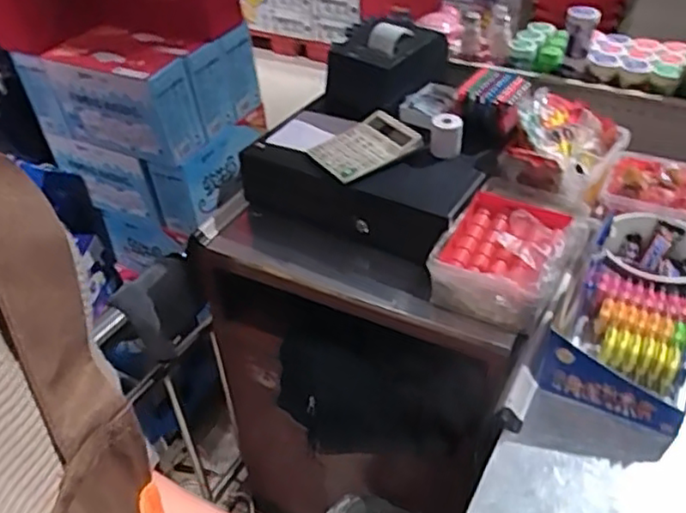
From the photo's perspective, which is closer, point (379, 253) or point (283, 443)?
point (379, 253)

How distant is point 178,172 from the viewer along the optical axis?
4.966 ft

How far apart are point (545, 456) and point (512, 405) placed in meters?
0.078

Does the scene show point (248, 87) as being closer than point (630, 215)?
No

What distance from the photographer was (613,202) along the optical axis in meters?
1.014

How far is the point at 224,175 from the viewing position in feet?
5.341

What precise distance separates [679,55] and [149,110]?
107.1 cm

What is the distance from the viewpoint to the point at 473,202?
1.035 meters

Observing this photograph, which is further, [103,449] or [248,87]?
[248,87]

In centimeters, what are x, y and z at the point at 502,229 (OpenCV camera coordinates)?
(24.4, -4.1, 100.1)

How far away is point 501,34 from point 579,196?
0.503 meters

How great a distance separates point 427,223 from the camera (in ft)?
3.314

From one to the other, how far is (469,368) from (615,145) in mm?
464

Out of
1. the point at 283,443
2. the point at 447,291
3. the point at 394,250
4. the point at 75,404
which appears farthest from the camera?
the point at 283,443

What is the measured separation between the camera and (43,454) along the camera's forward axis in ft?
0.790

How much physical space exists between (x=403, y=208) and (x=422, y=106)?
283 millimetres

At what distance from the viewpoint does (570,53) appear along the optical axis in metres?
1.326

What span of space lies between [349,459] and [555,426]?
0.631 meters

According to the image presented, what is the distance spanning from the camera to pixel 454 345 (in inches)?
38.31

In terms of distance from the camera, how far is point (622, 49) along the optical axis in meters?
1.304

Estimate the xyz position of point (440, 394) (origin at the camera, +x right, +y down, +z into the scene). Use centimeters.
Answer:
(15.7, 22.3, 106.2)

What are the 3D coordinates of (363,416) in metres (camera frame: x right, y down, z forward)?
(0.035, 0.271, 1.108)

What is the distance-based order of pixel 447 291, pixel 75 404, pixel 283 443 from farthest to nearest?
pixel 283 443, pixel 447 291, pixel 75 404
